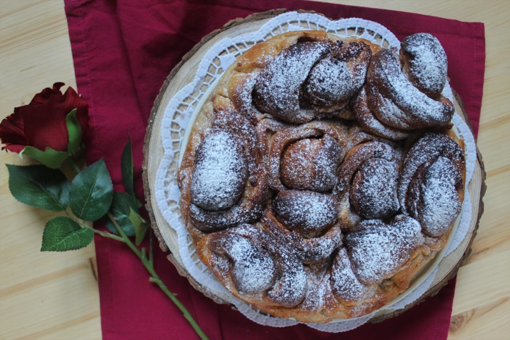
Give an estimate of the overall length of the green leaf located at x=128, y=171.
about 0.072 metres
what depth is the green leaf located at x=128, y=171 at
about 0.738 metres
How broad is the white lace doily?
about 0.310 metres
